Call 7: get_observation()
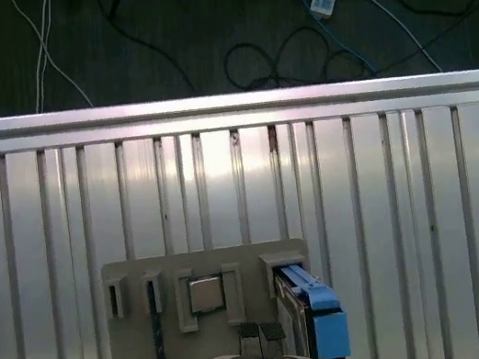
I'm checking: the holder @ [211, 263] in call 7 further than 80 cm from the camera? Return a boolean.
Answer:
false
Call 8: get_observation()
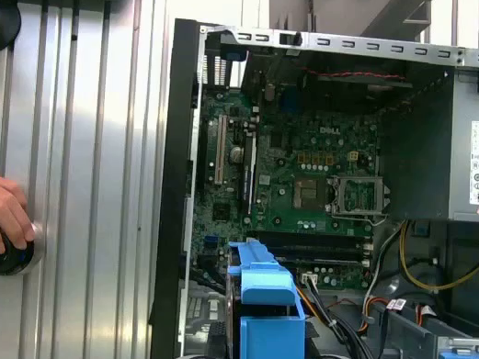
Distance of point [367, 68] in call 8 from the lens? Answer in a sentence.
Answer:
In camera coordinates, point [367, 68] in call 8 has a depth of 33.7 cm.
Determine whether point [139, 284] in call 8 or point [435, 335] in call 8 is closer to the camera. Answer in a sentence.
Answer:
Comparing how far point [139, 284] in call 8 and point [435, 335] in call 8 are from the camera, the nearer is point [435, 335] in call 8.
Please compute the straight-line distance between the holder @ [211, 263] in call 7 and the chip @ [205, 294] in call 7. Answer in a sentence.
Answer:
The actual distance between the holder @ [211, 263] in call 7 and the chip @ [205, 294] in call 7 is close to 3.0 cm.
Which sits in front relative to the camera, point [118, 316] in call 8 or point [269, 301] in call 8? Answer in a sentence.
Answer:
Comparing point [118, 316] in call 8 with point [269, 301] in call 8, the nearer to the camera is point [269, 301] in call 8.
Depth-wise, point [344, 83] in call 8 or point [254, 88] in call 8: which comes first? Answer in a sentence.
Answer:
Point [344, 83] in call 8 and point [254, 88] in call 8 differ in depth, and the closer of them is point [344, 83] in call 8.
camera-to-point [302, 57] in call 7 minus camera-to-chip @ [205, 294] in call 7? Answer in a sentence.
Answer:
Along the viewing axis, point [302, 57] in call 7 lies beyond the chip @ [205, 294] in call 7 by 91.5 cm.
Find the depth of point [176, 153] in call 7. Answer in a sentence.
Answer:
As far as I can tell, point [176, 153] in call 7 is 38.2 cm from the camera.
